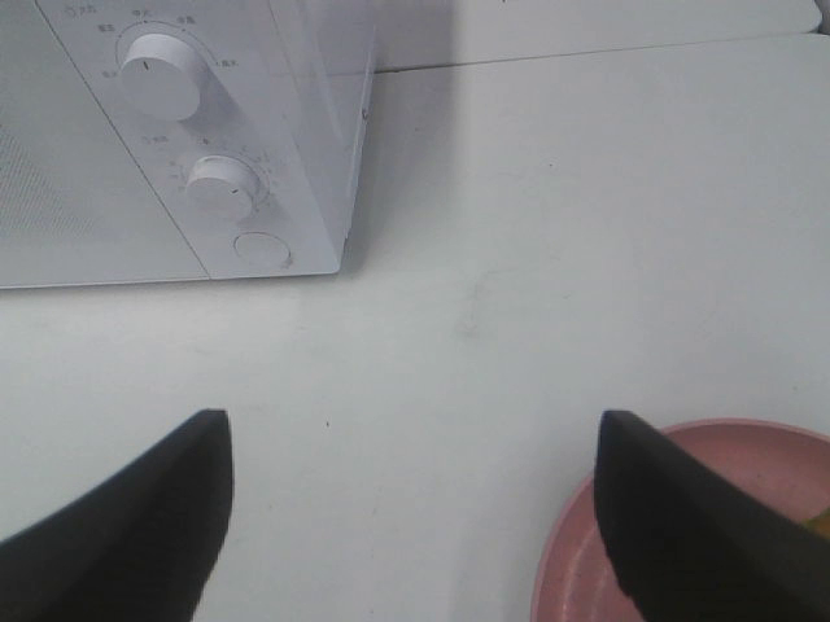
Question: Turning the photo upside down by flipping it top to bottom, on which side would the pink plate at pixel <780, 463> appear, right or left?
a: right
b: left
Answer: a

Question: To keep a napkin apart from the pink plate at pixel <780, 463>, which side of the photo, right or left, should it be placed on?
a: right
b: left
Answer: b

